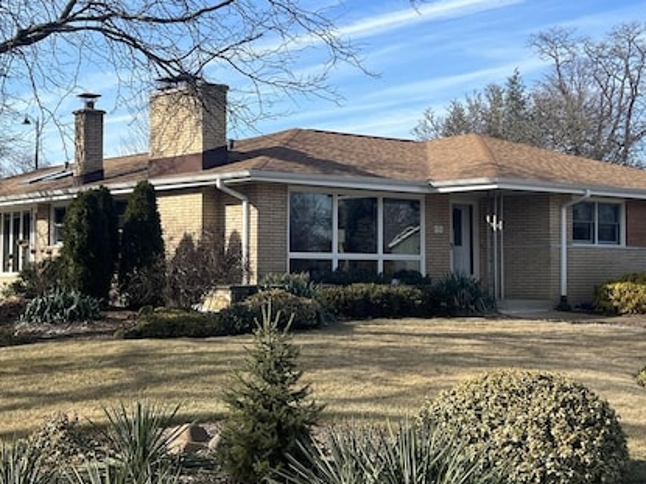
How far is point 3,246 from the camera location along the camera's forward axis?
27.3 metres

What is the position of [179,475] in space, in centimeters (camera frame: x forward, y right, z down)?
(647, -98, 159)

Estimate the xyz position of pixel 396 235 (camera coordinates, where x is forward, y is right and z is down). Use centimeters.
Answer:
(2096, 162, -14)

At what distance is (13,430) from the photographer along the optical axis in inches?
337

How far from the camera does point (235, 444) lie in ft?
21.1

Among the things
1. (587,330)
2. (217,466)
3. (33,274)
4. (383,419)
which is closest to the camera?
(217,466)

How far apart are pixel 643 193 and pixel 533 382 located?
58.0ft

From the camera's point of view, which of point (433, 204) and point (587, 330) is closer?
point (587, 330)

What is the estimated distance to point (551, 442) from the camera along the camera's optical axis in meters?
5.94

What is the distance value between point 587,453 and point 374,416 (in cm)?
309

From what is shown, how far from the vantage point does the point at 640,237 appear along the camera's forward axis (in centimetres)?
2362

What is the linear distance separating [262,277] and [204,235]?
5.33 feet

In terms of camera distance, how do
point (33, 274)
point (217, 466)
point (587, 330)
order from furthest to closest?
1. point (33, 274)
2. point (587, 330)
3. point (217, 466)

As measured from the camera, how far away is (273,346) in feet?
21.3

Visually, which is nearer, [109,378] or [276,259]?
[109,378]

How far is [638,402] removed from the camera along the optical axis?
377 inches

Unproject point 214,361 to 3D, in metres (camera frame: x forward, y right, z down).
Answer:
(11.51, -1.33, 1.46)

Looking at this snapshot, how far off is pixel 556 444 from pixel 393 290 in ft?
39.9

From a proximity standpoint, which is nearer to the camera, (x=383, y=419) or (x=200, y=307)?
(x=383, y=419)

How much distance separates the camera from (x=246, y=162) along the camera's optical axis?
19340mm

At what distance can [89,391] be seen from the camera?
1005 cm

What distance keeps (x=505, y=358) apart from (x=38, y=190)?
16.2 m

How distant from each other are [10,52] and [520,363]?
7.82m
